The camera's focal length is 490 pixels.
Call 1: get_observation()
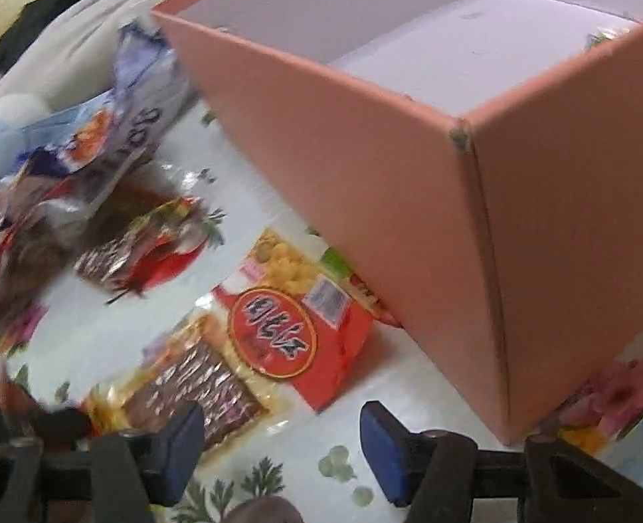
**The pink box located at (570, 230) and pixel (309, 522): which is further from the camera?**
pixel (309, 522)

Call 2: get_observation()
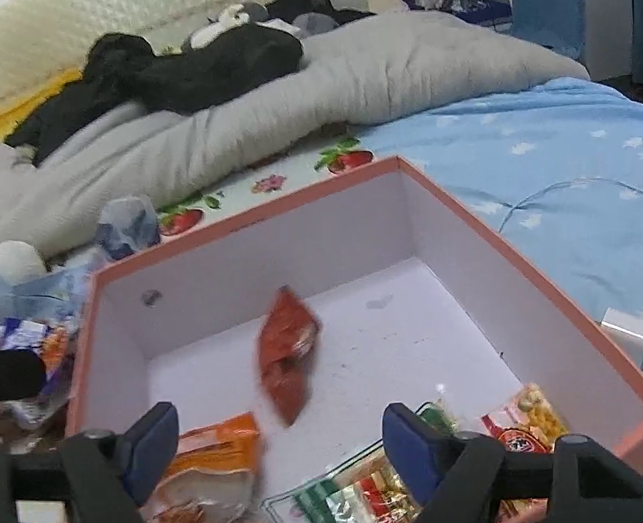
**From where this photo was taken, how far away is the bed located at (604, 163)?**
57.0 cm

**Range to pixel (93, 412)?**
30.6 cm

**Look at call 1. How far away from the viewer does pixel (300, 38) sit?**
38.5 cm

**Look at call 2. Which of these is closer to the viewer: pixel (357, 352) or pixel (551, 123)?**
pixel (357, 352)

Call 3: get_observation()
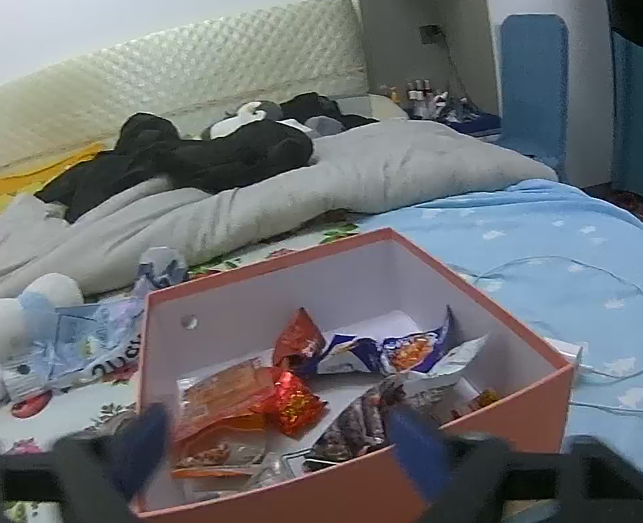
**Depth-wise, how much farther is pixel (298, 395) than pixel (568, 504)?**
41.5 cm

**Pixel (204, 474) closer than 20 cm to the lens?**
no

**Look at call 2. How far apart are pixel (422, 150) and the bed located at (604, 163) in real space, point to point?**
26.0 cm

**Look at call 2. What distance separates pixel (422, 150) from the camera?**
69.1 cm

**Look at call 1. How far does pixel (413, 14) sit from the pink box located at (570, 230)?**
38.9 cm

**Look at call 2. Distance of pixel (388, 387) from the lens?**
38.9 cm

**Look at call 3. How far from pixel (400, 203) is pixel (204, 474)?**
68.8 cm

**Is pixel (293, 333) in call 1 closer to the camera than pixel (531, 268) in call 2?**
yes

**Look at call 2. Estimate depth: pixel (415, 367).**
39.8 cm

